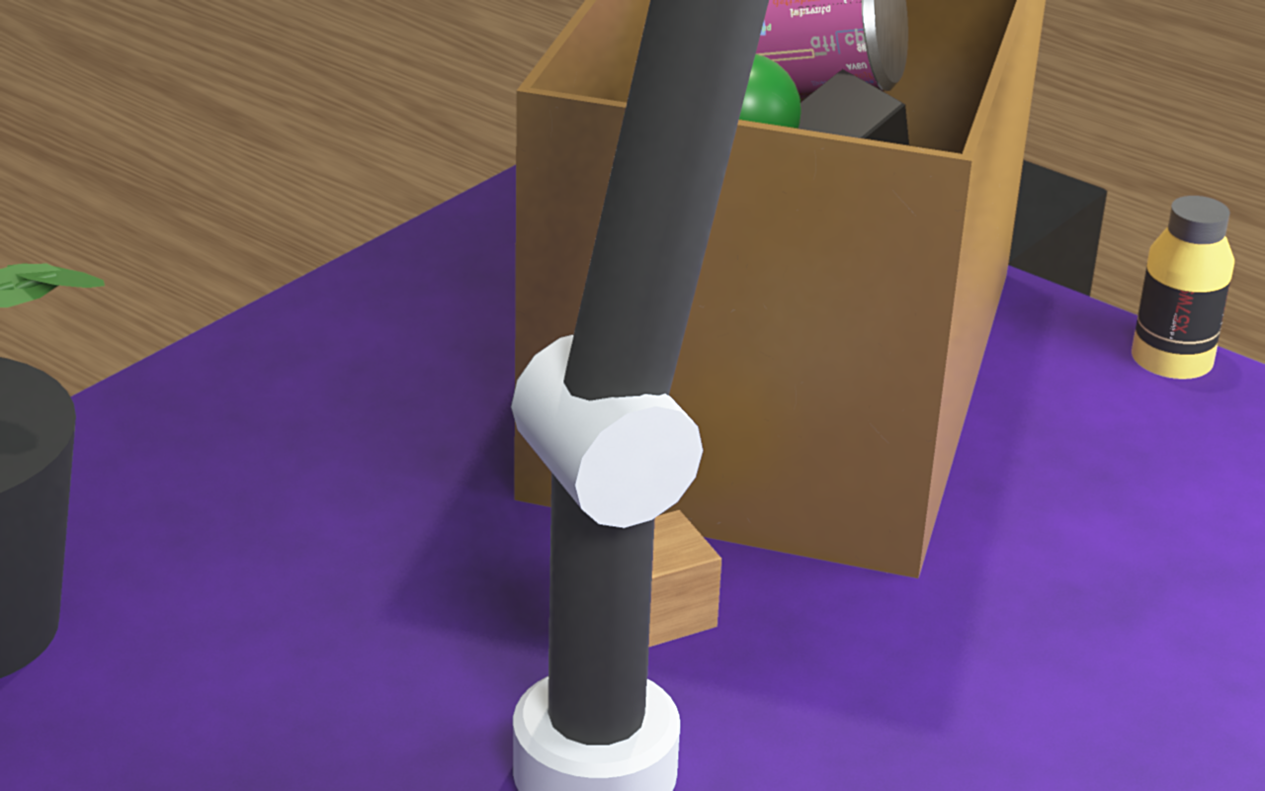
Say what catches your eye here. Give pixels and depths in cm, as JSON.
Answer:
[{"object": "bottle", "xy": [1185, 291], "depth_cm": 119.4}]

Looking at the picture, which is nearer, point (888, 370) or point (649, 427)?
point (649, 427)

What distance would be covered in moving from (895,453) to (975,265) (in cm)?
10.4

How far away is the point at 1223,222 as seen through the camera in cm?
118.4

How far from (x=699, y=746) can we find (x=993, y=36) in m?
0.466

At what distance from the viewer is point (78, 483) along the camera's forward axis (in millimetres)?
1110

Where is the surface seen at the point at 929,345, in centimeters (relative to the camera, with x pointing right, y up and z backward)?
(13.1, 2.2, -100.0)

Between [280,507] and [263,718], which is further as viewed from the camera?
[280,507]

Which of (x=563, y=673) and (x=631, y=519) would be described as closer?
(x=631, y=519)

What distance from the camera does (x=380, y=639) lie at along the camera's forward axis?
101.8cm

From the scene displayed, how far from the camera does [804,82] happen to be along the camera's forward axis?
116.5 cm

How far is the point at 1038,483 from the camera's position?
1.137 meters

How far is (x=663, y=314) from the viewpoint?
810 mm

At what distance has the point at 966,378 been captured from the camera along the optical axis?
3.737ft

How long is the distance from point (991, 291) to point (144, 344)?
6.042 feet

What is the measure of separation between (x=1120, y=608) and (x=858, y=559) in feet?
0.404

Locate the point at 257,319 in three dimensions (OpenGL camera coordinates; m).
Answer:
(-0.205, 0.041, -1.243)

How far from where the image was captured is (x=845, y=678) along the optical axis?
1.005 m
